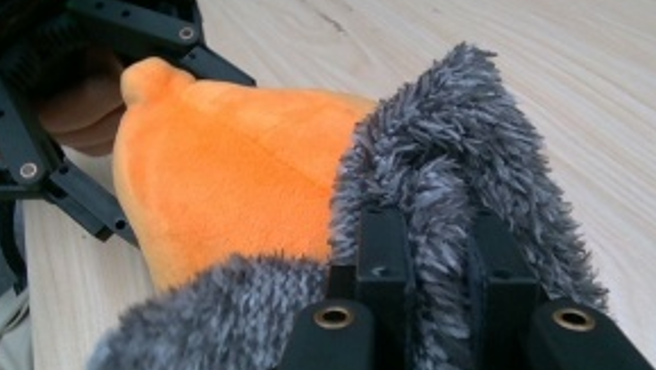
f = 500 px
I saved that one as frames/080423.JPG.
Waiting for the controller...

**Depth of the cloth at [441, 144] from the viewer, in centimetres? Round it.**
11cm

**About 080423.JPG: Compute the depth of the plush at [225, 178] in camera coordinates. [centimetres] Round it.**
14cm

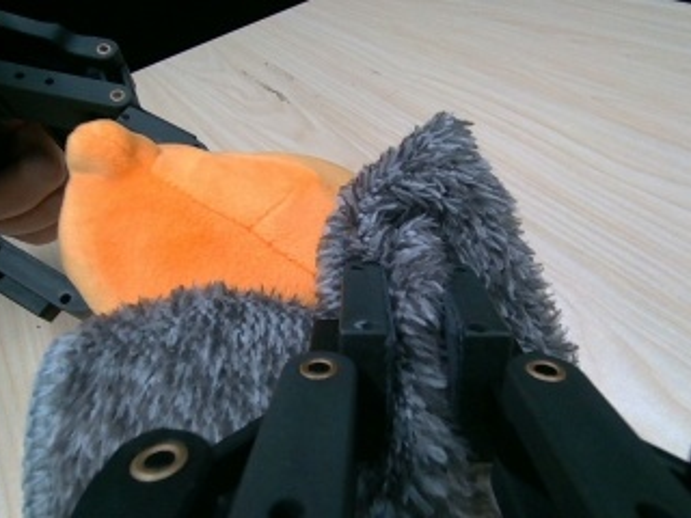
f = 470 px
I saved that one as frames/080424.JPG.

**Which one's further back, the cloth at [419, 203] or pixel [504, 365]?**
the cloth at [419, 203]

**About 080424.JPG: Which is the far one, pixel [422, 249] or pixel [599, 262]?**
pixel [599, 262]

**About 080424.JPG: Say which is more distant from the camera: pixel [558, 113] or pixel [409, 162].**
pixel [558, 113]

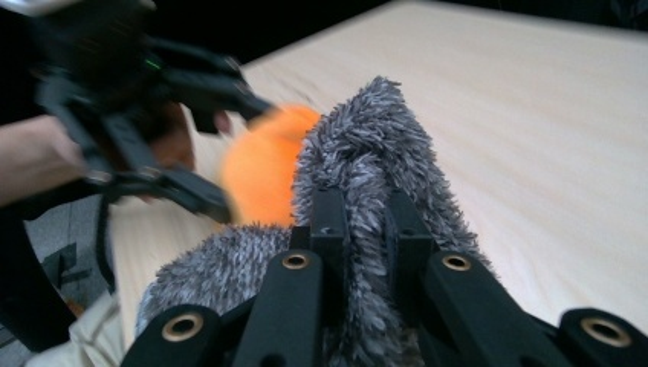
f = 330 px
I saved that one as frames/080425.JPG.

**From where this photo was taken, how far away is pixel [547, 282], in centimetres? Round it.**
20cm

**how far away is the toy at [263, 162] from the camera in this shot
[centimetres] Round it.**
14cm

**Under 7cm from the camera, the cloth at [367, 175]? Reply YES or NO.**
NO

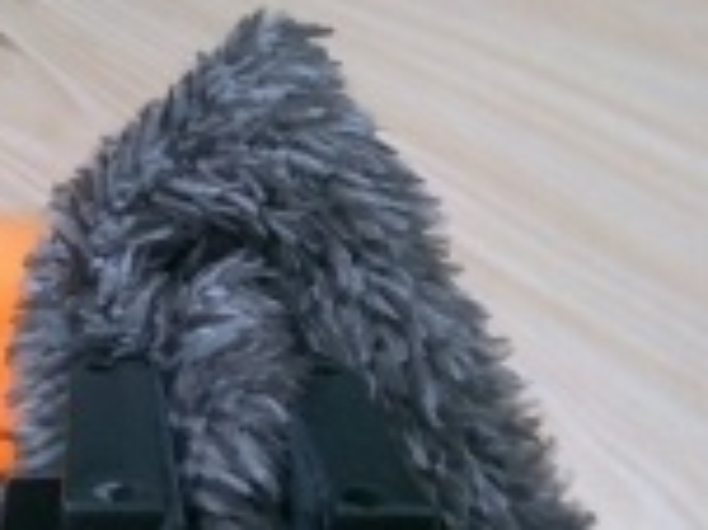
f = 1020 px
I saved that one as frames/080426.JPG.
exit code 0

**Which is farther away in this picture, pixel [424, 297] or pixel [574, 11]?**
pixel [574, 11]

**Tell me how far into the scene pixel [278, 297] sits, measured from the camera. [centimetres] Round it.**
11cm

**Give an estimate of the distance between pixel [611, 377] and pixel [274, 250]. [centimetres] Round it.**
17cm

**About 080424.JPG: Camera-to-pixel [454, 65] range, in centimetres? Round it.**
40cm

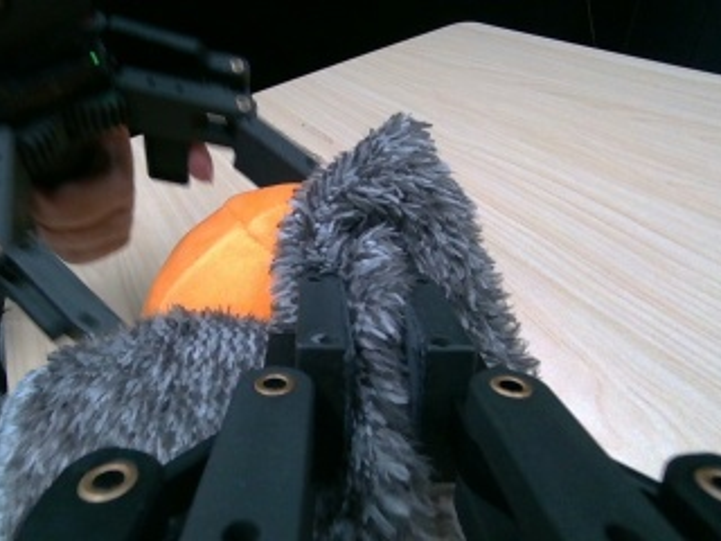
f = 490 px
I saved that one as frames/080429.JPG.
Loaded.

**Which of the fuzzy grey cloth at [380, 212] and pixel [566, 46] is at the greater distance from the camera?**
pixel [566, 46]

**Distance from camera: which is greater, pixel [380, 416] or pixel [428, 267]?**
pixel [428, 267]

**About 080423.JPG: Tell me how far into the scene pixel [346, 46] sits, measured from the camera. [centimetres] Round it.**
40cm

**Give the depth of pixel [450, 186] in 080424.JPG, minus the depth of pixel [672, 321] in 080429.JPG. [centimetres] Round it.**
-14cm

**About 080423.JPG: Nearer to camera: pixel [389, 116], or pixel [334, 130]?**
pixel [389, 116]

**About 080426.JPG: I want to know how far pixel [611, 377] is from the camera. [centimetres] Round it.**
26cm

